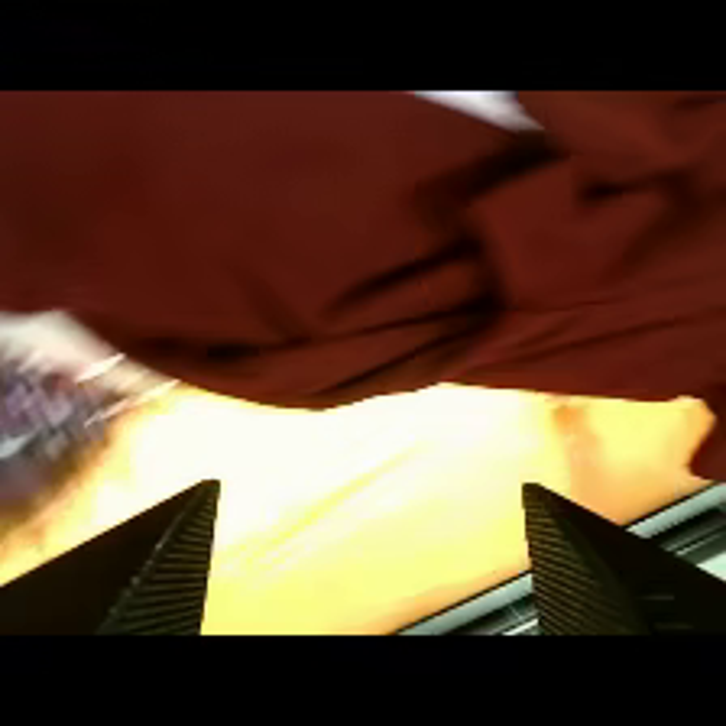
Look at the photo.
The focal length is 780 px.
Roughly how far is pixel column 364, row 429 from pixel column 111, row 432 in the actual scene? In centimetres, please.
11.5cm

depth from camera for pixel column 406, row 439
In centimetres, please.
37.6cm

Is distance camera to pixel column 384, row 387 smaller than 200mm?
no

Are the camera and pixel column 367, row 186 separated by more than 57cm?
no

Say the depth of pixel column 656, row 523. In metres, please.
0.436m

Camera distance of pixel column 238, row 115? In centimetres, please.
30.4cm

